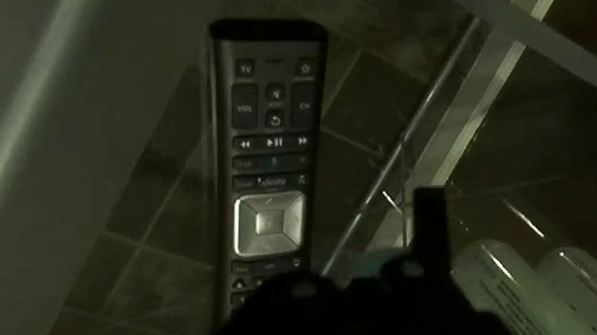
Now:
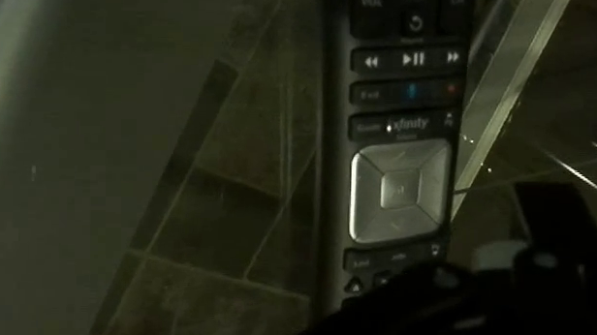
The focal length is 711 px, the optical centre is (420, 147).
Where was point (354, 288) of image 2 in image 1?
[238, 285]
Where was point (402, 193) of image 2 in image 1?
[271, 225]
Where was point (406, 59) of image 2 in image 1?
[269, 142]
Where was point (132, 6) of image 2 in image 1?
[97, 102]
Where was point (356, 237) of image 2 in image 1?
[239, 252]
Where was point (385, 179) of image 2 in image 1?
[258, 216]
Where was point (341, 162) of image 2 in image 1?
[229, 203]
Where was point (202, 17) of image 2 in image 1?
[143, 108]
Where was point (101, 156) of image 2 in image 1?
[76, 192]
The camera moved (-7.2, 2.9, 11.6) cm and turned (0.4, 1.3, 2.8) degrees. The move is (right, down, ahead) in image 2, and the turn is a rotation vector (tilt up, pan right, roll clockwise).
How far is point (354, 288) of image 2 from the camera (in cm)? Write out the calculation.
In image 1: (238, 285)
Lens distortion: small
With the camera's turn undone = (238, 285) rotated by (-0.4, -1.3, -2.8) degrees = (228, 300)
Shift in x = 228 - 354 = -126 px
Pixels from centre = 228 - 420 = -192 px
Depth = (focal length * move right - pixels from centre * move ahead) / shift = (711 * (-7.2) - (-192) * 11.6) / (-126) = (-5119.2 - (-2227.2)) / (-126) = -2892 / (-126) = 23.0 cm
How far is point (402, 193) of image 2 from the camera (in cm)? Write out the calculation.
In image 1: (271, 225)
Lens distortion: small
With the camera's turn undone = (271, 225) rotated by (-0.4, -1.3, -2.8) degrees = (258, 238)
Shift in x = 258 - 402 = -144 px
Pixels from centre = 258 - 420 = -162 px
Depth = (focal length * move right - pixels from centre * move ahead) / shift = (711 * (-7.2) - (-162) * 11.6) / (-144) = (-5119.2 - (-1879.2)) / (-144) = -3240 / (-144) = 22.5 cm
